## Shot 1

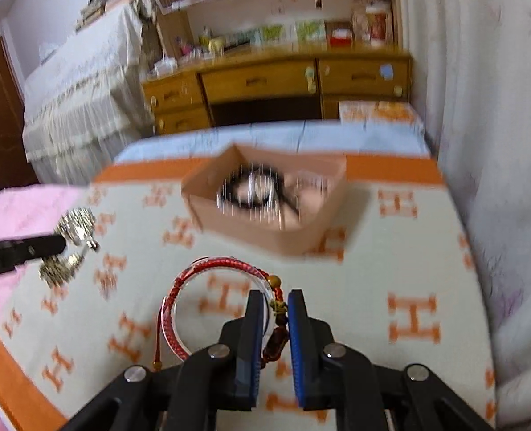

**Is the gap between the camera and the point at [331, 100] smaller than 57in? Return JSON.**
{"value": true}

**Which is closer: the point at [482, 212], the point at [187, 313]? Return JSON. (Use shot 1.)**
{"value": "point at [187, 313]"}

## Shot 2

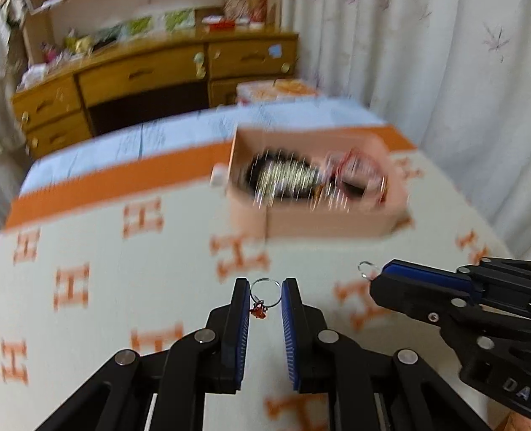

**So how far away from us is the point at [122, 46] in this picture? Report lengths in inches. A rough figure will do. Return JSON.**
{"value_in": 31}

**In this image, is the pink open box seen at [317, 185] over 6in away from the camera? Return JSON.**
{"value": true}

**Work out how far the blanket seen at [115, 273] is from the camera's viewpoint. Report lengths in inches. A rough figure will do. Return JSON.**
{"value_in": 8}

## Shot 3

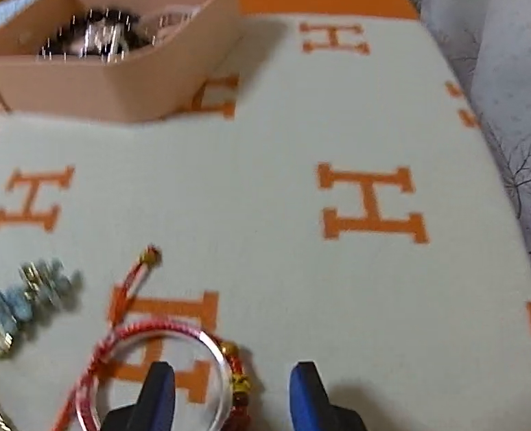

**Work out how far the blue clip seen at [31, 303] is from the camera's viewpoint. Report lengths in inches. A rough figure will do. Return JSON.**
{"value_in": 6}

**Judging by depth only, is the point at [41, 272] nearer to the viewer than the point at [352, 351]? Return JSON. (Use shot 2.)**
{"value": false}

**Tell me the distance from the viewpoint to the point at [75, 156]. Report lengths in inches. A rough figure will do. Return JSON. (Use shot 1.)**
{"value_in": 56}

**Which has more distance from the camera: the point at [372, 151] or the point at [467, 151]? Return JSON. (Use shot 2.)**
{"value": "point at [467, 151]"}

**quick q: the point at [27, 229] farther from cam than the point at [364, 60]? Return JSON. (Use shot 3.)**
{"value": false}

